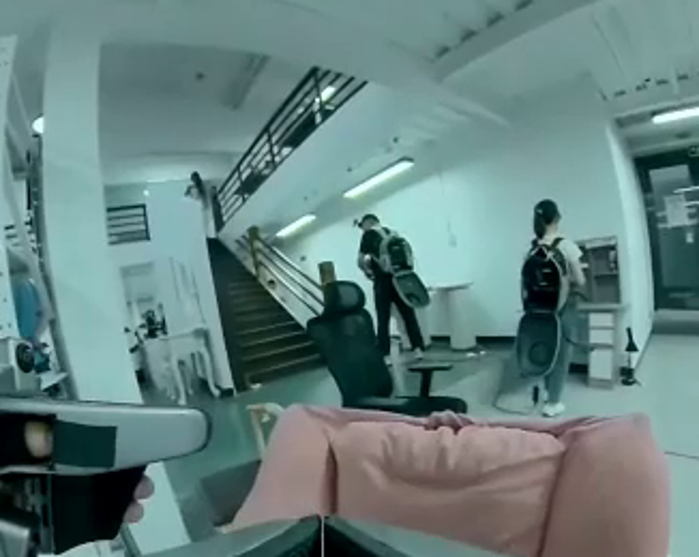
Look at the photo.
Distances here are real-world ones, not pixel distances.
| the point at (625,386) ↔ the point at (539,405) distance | 0.98 meters |
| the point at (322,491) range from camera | 0.48 meters |
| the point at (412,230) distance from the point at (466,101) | 1.68 meters |
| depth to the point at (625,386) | 2.28 meters |
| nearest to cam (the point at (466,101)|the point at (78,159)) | the point at (78,159) |
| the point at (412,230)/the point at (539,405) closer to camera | the point at (539,405) |
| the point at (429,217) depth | 3.99 meters |
